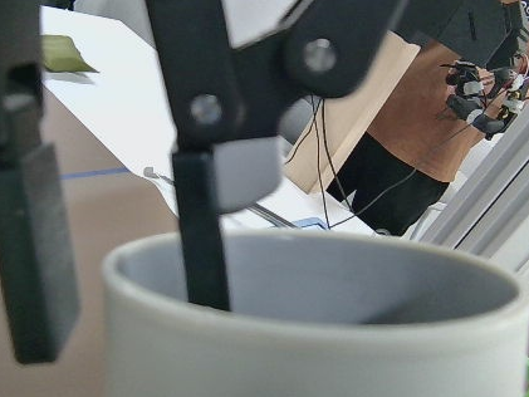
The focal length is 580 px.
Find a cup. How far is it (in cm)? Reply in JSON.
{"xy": [366, 356], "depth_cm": 9.1}
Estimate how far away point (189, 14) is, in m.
0.100
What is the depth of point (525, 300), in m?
0.115
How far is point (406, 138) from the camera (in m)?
1.579
